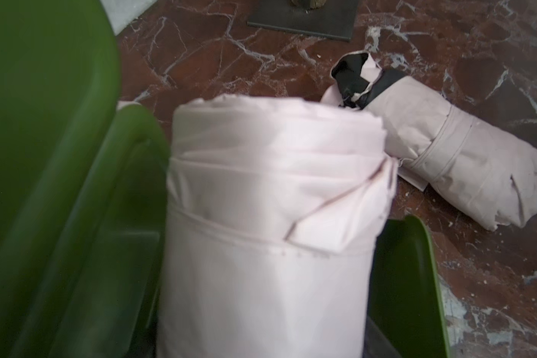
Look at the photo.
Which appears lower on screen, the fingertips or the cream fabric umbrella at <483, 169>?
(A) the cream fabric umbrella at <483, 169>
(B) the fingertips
(B) the fingertips
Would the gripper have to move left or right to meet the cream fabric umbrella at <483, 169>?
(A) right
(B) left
(A) right
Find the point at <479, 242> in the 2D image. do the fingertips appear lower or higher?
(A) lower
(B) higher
(A) lower
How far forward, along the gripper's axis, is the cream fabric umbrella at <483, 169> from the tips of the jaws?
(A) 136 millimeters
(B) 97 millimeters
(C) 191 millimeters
(B) 97 millimeters
